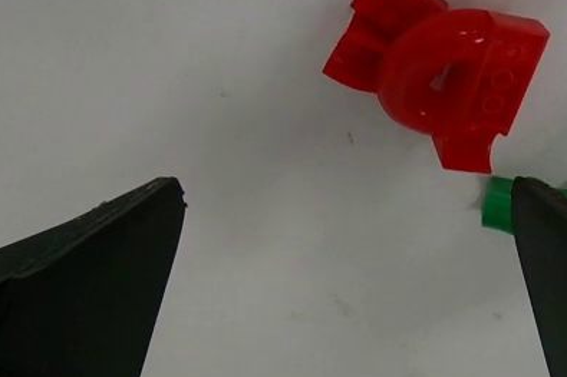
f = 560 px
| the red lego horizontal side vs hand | right |
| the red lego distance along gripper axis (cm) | 3 |
